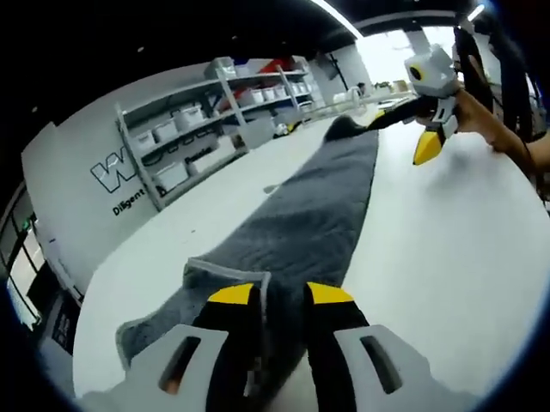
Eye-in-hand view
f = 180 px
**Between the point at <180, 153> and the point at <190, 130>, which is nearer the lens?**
The point at <190, 130>.

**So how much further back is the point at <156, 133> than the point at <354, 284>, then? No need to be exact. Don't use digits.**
Five feet.

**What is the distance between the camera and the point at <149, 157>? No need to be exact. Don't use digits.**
Six feet.

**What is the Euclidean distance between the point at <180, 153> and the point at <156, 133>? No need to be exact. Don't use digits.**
Two feet.

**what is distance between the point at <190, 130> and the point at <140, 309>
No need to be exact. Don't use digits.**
Seven feet.

